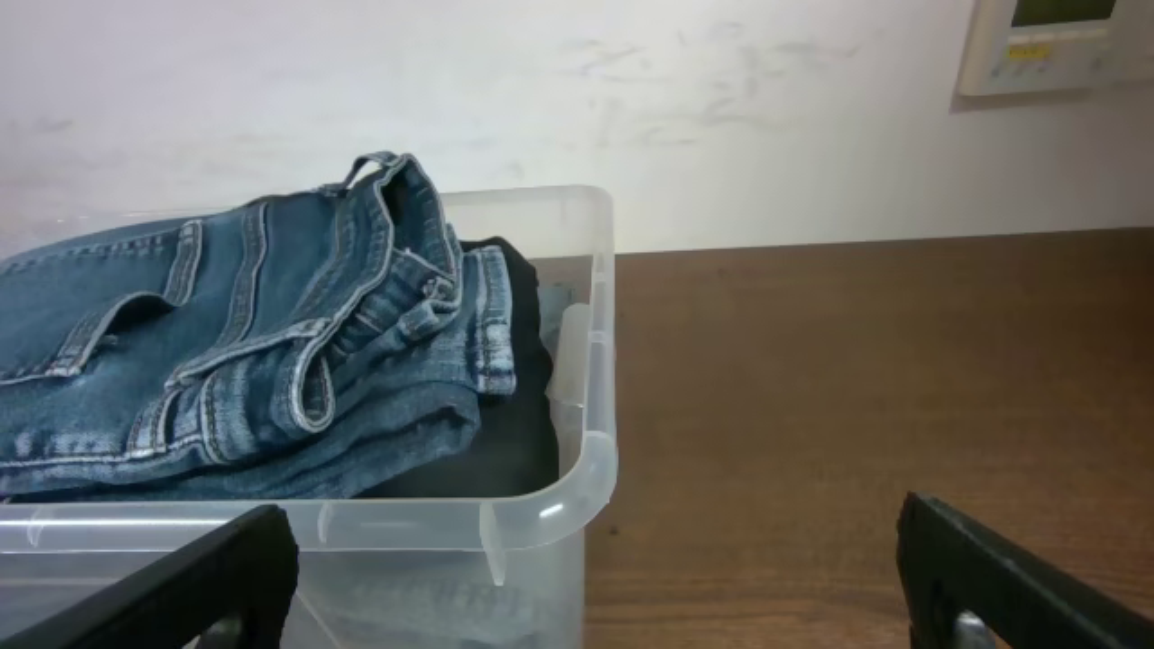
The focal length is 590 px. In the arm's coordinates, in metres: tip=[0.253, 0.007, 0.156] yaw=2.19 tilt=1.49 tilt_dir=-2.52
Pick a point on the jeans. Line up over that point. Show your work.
Jeans: pixel (255, 350)
Spot straight below the gripper: below the image
Gap right in the image ≈ -0.118 m
Gap up in the image ≈ 0.115 m
Image right, in the arm's axes = (cos(yaw), sin(yaw)) = (cos(2.19), sin(2.19)) = (-0.580, 0.814)
Image up, in the arm's axes = (-sin(yaw), cos(yaw)) = (-0.814, -0.580)
Move = gap right × image right + gap up × image up = -0.118 × (-0.580, 0.814) + 0.115 × (-0.814, -0.580) = (-0.025, -0.163) m
New position = tip + move = (0.253, 0.007) + (-0.025, -0.163) = (0.228, -0.156) m
Distance to move = √((-0.025)² + (-0.163)²) = 0.165 m
Lined up already (within 0.02 m)? 0.165 ≥ 0.02, so no
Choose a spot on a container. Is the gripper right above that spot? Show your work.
Container: pixel (430, 574)
Spot straight below the gripper: below the image
Gap right in the image ≈ -0.046 m
Gap up in the image ≈ 0.047 m
Image right, in the arm's axes = (cos(yaw), sin(yaw)) = (cos(2.19), sin(2.19)) = (-0.580, 0.814)
Image up, in the arm's axes = (-sin(yaw), cos(yaw)) = (-0.814, -0.580)
Move = gap right × image right + gap up × image up = -0.046 × (-0.580, 0.814) + 0.047 × (-0.814, -0.580) = (-0.012, -0.065) m
New position = tip + move = (0.253, 0.007) + (-0.012, -0.065) = (0.241, -0.058) m
Distance to move = √((-0.012)² + (-0.065)²) = 0.066 m
Lined up (within 0.02 m)? 0.066 ≥ 0.02, so no
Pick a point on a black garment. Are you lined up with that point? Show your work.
Black garment: pixel (511, 466)
Spot straight below the gripper: below the image
Gap right in the image ≈ -0.027 m
Gap up in the image ≈ 0.092 m
Image right, in the arm's axes = (cos(yaw), sin(yaw)) = (cos(2.19), sin(2.19)) = (-0.580, 0.814)
Image up, in the arm's axes = (-sin(yaw), cos(yaw)) = (-0.814, -0.580)
Move = gap right × image right + gap up × image up = -0.027 × (-0.580, 0.814) + 0.092 × (-0.814, -0.580) = (-0.059, -0.075) m
New position = tip + move = (0.253, 0.007) + (-0.059, -0.075) = (0.194, -0.068) m
Distance to move = √((-0.059)² + (-0.075)²) = 0.095 m
Lined up (within 0.02 m)? 0.095 ≥ 0.02, so no
